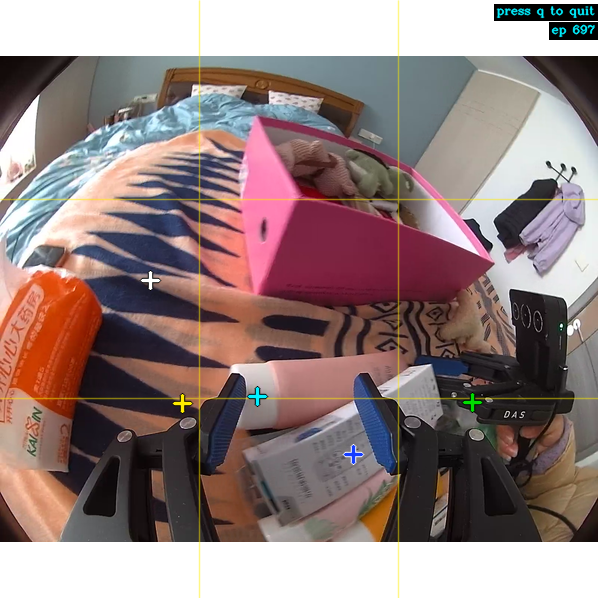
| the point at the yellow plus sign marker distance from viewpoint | 14cm |
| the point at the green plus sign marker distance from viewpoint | 13cm |
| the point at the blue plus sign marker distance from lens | 11cm |
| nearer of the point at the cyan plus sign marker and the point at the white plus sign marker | The point at the cyan plus sign marker |
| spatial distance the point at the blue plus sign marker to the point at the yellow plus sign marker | 12cm |
